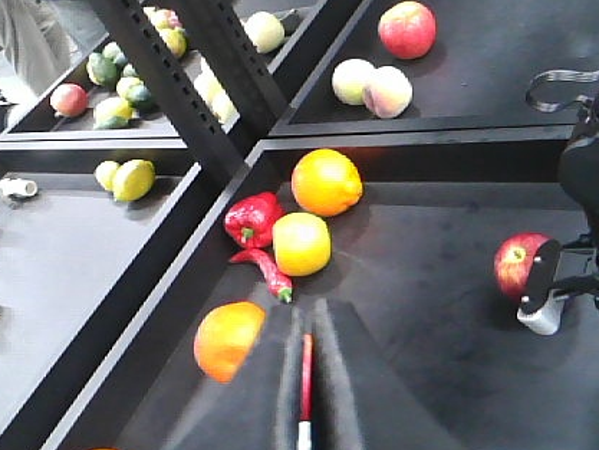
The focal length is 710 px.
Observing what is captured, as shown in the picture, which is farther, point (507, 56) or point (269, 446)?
point (507, 56)

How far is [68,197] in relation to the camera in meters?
1.36

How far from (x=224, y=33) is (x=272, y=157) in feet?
0.65

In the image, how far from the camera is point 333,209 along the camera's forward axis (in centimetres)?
95.0

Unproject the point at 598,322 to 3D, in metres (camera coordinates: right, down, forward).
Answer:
(0.290, 0.095, 0.691)

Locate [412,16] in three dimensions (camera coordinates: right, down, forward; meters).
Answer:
(0.189, -0.347, 1.147)

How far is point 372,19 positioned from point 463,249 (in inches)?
23.84

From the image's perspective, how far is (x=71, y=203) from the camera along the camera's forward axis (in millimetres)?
1342

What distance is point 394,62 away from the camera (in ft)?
3.96

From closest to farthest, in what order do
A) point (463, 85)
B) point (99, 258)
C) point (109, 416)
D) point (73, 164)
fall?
point (109, 416), point (463, 85), point (99, 258), point (73, 164)

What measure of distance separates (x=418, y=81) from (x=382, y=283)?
425 millimetres

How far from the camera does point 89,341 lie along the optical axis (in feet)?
3.13

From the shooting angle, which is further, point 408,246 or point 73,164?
point 73,164

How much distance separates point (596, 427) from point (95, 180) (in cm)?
101.6

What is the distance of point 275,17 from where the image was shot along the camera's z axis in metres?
1.40

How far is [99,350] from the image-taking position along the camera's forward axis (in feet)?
3.17

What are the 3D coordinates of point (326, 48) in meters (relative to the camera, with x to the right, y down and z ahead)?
(0.051, -0.331, 1.294)

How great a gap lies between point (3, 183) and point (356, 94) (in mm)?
773

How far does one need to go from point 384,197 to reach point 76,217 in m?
0.62

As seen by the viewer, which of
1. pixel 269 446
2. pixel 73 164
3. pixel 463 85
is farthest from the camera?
pixel 73 164

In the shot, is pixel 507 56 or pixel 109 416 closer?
pixel 109 416

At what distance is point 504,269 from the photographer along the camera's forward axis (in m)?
0.72

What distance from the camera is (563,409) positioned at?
2.136 ft
